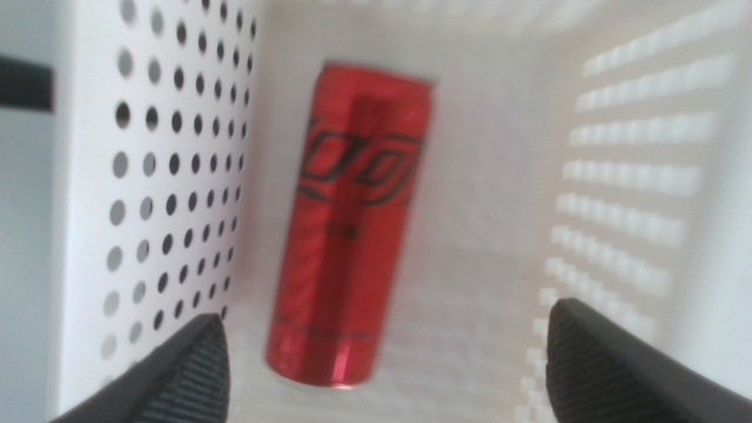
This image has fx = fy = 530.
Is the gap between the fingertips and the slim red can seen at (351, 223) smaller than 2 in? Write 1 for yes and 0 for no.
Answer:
0
